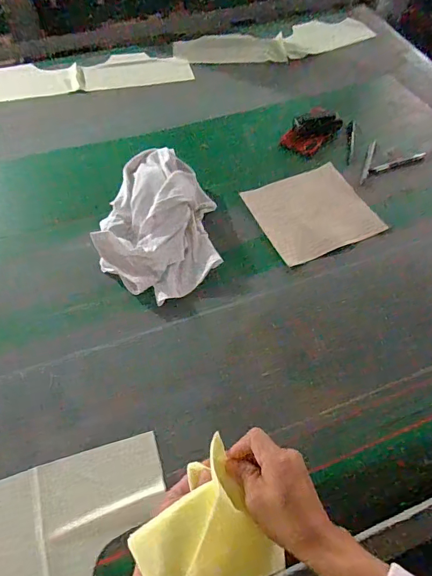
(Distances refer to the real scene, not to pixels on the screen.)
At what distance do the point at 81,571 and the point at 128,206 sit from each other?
52.3 centimetres

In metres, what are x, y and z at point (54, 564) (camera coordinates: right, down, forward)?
(-0.189, 0.325, 0.484)

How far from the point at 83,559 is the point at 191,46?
112.8cm

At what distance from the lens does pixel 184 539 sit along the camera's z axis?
0.400m

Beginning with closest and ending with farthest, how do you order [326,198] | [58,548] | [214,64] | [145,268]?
1. [58,548]
2. [145,268]
3. [326,198]
4. [214,64]

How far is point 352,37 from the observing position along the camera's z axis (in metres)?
1.106

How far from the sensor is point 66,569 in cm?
48.2

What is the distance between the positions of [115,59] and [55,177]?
379mm

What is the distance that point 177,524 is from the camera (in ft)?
1.318

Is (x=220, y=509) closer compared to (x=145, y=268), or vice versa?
(x=220, y=509)

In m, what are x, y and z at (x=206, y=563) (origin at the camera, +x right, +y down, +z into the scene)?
(-0.009, 0.256, 0.384)

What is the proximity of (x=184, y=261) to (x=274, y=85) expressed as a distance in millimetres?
645

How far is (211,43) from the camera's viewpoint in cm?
109.8

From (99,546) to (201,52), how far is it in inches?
42.67

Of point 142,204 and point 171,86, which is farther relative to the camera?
point 171,86

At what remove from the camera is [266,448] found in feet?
1.391

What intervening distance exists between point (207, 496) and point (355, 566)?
0.487 ft

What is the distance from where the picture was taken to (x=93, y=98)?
103.2 centimetres

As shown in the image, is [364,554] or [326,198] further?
[326,198]

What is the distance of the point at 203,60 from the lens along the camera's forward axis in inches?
41.19

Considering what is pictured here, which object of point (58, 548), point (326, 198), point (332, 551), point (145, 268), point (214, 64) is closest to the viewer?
point (332, 551)

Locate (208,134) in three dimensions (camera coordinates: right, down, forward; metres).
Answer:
(-0.016, -0.344, 0.925)

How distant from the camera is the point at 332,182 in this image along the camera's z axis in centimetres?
83.2
